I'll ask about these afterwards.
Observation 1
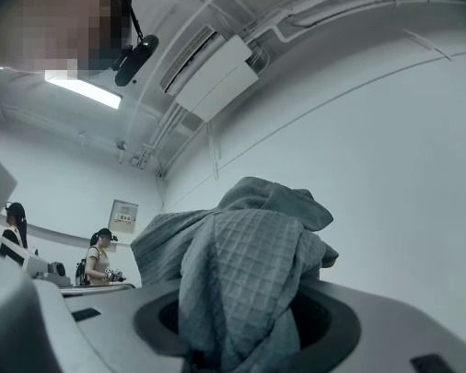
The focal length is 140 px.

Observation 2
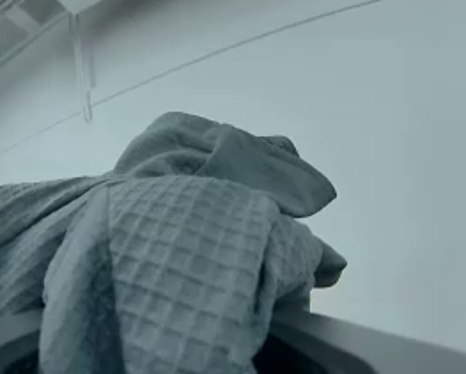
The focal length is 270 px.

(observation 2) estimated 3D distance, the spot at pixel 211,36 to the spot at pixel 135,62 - 1.7 feet
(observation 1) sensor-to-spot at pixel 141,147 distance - 8.3 feet
